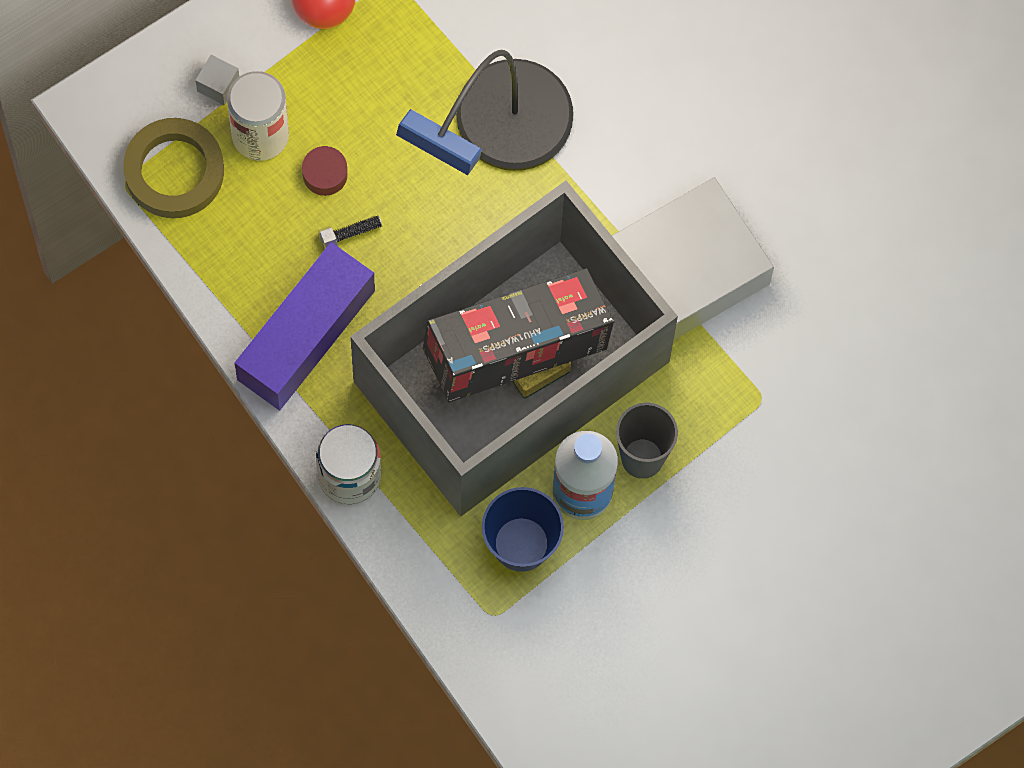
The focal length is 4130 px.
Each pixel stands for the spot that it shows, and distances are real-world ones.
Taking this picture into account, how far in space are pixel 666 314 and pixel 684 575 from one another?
0.306 metres

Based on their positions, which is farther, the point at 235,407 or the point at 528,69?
the point at 235,407

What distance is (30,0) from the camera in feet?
15.583

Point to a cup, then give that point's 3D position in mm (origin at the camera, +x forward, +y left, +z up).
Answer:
(645, 438), at (4669, -151, -62)

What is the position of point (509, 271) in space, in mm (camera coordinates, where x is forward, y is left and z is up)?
(4702, 3, 128)

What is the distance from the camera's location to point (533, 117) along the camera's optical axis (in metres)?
4.769

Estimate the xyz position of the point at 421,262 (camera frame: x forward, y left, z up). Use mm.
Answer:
(4734, 104, 139)

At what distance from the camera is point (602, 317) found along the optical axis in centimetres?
456.9

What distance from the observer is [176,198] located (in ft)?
15.505

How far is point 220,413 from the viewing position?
5.564 metres

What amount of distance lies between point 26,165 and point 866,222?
1.106m

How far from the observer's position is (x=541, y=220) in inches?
181.64

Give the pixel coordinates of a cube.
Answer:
(216, 79)

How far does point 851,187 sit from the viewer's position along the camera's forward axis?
4.771m

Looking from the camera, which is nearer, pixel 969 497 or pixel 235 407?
pixel 969 497

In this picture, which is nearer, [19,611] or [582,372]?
[582,372]

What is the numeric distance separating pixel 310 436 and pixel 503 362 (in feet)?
0.883

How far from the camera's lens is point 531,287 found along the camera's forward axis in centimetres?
457.8

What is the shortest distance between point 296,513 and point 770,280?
1.038 metres
